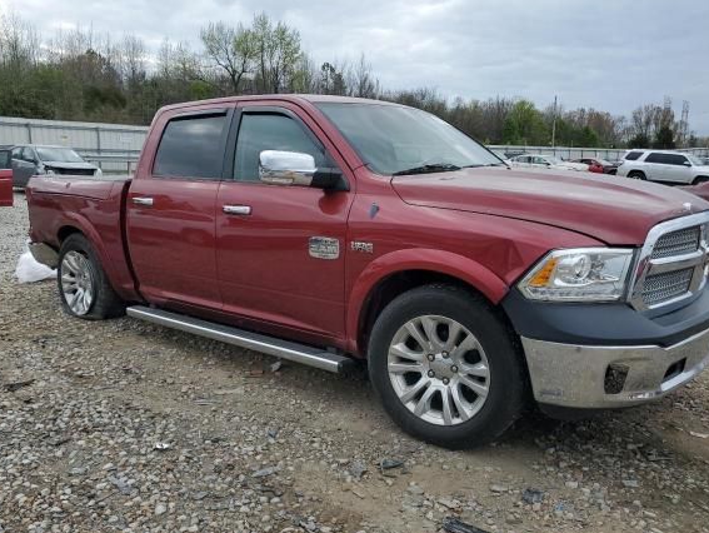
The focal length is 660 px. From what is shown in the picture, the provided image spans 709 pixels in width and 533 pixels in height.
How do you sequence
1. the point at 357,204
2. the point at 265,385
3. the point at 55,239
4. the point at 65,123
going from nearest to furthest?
the point at 357,204
the point at 265,385
the point at 55,239
the point at 65,123

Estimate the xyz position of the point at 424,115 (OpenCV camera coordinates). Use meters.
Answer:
(0.51, -1.11, 4.86)

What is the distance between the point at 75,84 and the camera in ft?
141

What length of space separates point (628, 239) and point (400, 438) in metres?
1.57

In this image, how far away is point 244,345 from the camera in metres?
4.22

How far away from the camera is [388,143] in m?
4.11

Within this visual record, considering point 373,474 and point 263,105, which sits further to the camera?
point 263,105

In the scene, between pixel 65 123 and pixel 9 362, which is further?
pixel 65 123

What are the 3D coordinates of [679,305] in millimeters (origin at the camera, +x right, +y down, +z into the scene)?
(1610, 195, 3259)

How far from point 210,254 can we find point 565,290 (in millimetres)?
2435

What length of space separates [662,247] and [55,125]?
31.3 m

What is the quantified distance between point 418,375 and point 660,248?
1370mm

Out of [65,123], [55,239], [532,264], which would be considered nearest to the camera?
[532,264]

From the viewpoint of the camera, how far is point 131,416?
12.8 feet

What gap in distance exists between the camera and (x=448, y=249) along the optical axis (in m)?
3.26

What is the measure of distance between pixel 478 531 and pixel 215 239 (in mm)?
2518

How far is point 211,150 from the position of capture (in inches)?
182

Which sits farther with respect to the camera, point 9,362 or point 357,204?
point 9,362

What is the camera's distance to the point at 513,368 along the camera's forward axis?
3.11 meters

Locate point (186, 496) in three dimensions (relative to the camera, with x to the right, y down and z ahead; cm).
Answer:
(-77, 105, 305)

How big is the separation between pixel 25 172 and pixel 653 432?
62.4 ft

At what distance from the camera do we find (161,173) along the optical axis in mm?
4960

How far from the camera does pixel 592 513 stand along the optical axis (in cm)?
291
